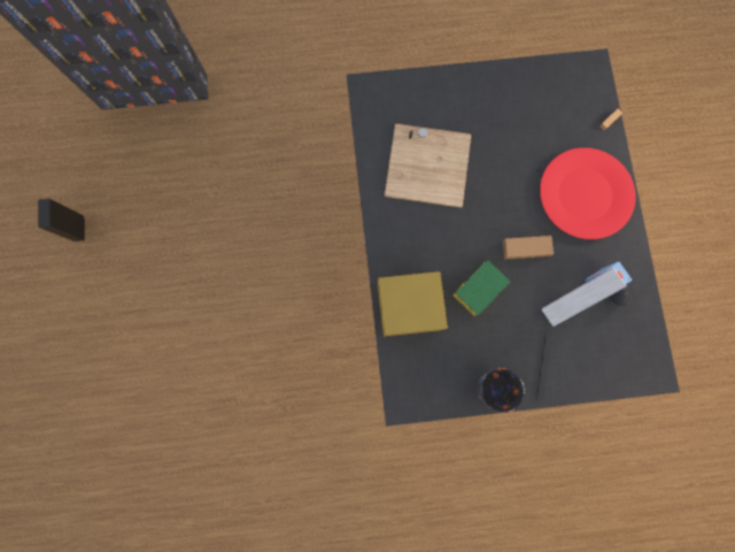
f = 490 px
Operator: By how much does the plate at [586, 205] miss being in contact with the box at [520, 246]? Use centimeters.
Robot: 3
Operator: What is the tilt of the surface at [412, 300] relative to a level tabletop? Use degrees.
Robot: 0
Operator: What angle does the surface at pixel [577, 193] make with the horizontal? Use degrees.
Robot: 0
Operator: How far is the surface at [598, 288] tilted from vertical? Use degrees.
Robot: 61
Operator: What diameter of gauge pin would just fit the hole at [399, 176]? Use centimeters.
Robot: 2
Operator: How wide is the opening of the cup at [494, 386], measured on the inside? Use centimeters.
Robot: 9
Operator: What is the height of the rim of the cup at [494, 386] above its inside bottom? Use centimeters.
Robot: 8
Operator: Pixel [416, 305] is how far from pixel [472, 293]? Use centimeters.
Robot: 15
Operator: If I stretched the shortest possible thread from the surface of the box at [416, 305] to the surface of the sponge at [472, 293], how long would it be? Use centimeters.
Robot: 4
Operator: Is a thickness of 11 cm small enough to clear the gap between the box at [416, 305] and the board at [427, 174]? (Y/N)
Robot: Y
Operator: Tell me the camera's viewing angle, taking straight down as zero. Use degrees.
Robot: 9
